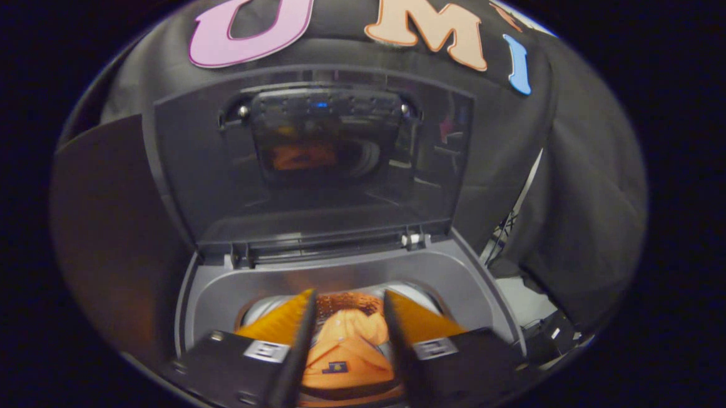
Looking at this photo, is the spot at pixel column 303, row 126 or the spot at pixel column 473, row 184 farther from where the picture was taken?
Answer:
For the spot at pixel column 303, row 126 versus the spot at pixel column 473, row 184, the deeper object is the spot at pixel column 473, row 184.
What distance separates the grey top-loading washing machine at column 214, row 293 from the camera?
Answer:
Looking through the camera, the grey top-loading washing machine at column 214, row 293 is about 165 mm away.
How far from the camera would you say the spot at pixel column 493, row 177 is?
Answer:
From the viewpoint of this photo, the spot at pixel column 493, row 177 is 562 mm away.
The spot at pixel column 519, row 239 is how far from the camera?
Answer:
Looking through the camera, the spot at pixel column 519, row 239 is about 883 mm away.
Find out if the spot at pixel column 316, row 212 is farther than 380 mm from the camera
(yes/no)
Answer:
no
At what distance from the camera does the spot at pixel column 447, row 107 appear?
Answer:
The image puts the spot at pixel column 447, row 107 at a depth of 194 mm.
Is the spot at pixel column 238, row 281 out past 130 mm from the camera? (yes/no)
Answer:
yes
